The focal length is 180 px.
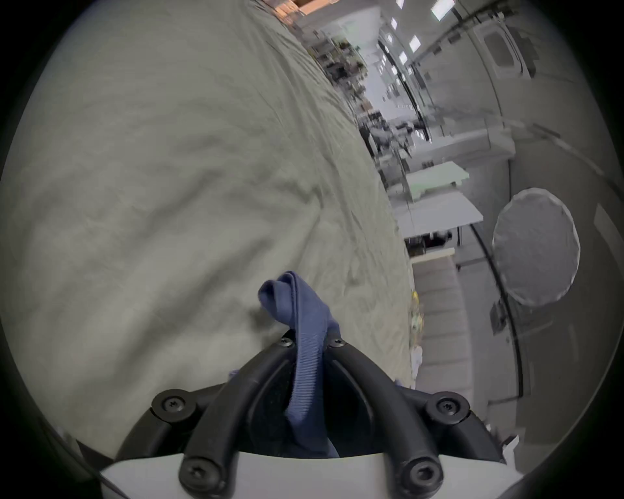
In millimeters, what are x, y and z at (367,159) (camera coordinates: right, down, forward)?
(233, -384, 699)

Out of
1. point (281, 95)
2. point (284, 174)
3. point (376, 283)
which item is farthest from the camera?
point (376, 283)

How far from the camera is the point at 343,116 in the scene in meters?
0.550

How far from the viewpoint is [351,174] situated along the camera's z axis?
1.231 feet

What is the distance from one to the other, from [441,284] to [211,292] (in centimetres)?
135.4

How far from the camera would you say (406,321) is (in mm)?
682

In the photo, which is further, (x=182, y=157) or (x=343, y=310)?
(x=343, y=310)

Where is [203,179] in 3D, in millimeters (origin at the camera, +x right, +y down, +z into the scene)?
(-68, -44, 98)

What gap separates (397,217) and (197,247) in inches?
149.29

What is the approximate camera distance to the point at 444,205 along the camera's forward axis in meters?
2.847

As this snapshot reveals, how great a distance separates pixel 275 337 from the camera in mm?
118

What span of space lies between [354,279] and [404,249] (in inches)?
40.04

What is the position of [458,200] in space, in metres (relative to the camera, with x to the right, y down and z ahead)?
(2.791, -0.958, 2.733)

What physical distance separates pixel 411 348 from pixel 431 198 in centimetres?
360.3

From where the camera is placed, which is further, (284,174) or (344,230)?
(344,230)

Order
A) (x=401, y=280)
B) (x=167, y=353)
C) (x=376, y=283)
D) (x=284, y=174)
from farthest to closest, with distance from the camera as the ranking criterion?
(x=401, y=280) > (x=376, y=283) > (x=284, y=174) > (x=167, y=353)

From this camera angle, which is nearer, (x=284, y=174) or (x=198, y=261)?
(x=198, y=261)

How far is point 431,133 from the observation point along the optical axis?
5323mm

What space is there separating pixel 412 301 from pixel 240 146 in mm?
1032

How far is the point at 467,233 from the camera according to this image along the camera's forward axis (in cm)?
706.6

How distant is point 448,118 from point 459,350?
799.7 centimetres

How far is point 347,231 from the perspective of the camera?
0.278 meters

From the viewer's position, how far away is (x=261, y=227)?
0.133 metres
